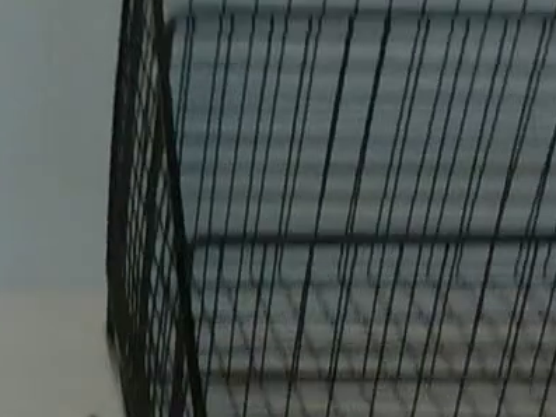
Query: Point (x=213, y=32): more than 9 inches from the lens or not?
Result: Yes.
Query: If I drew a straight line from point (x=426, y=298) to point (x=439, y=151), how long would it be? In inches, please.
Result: Best guess: 3.0 inches.
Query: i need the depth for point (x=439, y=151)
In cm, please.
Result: Close to 58.8 centimetres.
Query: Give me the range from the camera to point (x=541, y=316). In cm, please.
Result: The camera is 62.3 centimetres from point (x=541, y=316).
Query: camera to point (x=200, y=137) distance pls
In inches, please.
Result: That's 21.9 inches.
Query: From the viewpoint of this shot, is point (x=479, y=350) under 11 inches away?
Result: No.
